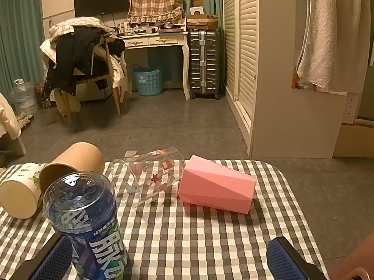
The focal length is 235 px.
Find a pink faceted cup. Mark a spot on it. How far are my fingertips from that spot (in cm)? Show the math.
Where the fingertips would meet: pixel (172, 233), depth ≈ 12.9 cm
Pink faceted cup: pixel (218, 189), depth ≈ 29.2 cm
Ahead = object depth - fingertip depth = 29.2 - 12.9 = 16.3 cm
Right of the fingertips ≈ 6.0 cm
Down from the fingertips ≈ -1.0 cm
Distance = √(ahead² + right² + down²) = √(16.3² + 6.0² + (-1.0)²) = 17.4 cm
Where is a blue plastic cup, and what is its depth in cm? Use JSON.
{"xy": [87, 225], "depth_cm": 18.9}
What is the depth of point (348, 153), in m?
1.298
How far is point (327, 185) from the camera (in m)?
1.123
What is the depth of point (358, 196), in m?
1.015
